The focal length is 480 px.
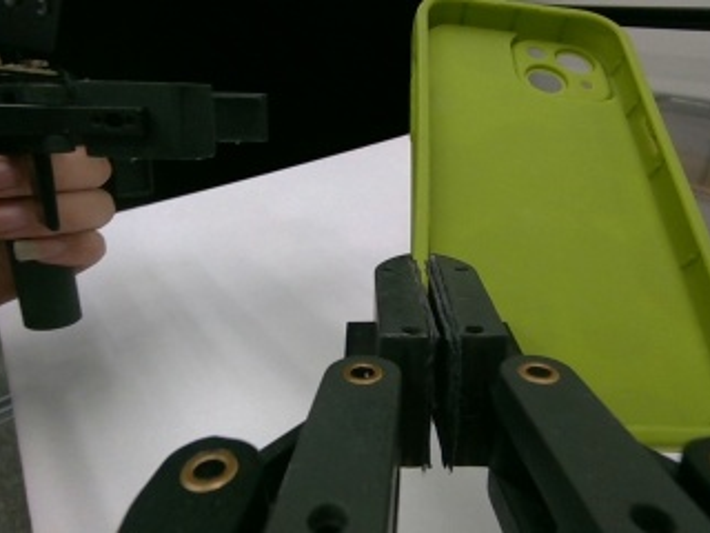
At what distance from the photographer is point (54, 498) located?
0.669 ft

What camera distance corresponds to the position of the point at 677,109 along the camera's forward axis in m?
0.325

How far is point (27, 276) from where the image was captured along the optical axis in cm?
21.5

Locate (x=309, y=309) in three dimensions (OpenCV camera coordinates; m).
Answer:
(-0.028, 0.027, 0.306)

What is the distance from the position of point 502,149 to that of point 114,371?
0.759 ft

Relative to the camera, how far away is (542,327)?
0.111 meters

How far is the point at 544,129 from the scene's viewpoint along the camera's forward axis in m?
0.163

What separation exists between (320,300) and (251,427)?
0.104 m

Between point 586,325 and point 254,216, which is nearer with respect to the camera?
point 586,325

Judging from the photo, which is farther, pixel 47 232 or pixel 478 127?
pixel 47 232

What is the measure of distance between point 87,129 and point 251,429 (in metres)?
0.146

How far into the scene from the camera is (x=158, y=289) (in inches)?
13.21

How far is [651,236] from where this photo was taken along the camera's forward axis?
135mm

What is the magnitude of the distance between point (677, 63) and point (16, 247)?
4.982 ft

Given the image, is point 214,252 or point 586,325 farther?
point 214,252

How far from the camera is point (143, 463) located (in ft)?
0.709

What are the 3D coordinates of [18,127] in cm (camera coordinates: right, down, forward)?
(-9.6, -4.0, 14.2)

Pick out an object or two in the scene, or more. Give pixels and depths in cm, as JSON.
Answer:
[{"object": "green phone case", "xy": [564, 223], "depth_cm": 13.6}]
